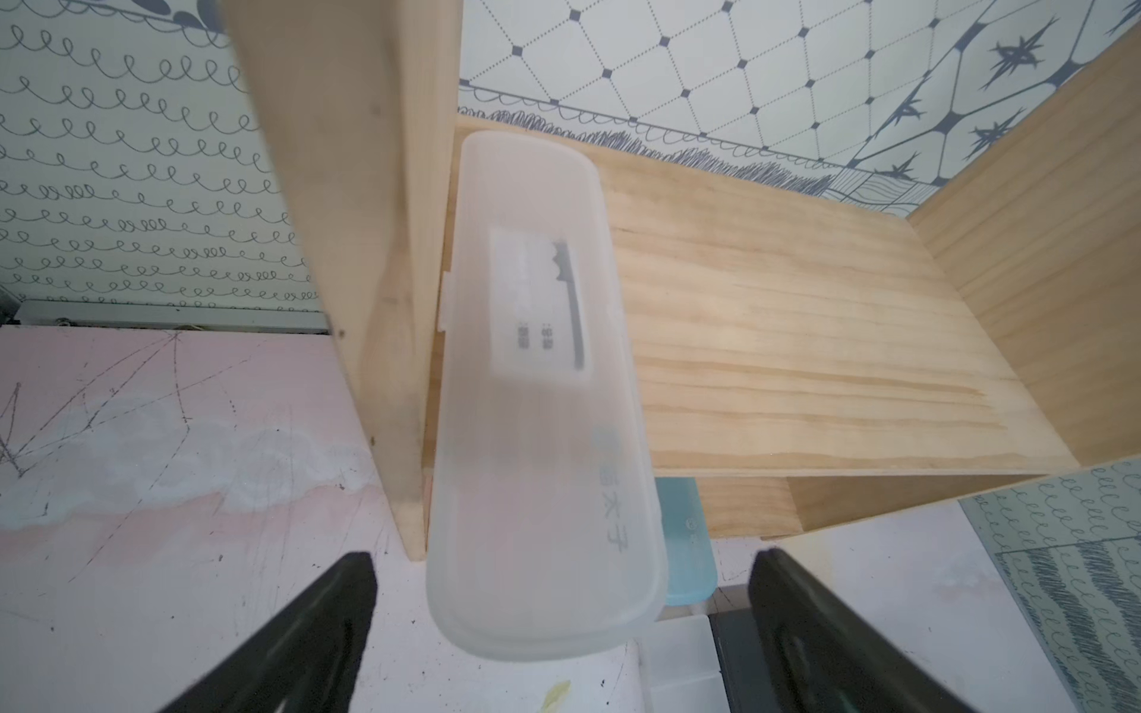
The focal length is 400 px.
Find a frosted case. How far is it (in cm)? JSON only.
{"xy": [544, 540], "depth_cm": 11.8}
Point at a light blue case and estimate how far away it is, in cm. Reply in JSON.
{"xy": [683, 518], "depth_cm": 36.5}
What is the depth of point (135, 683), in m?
0.28
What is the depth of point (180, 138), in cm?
29.8
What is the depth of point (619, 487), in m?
0.13
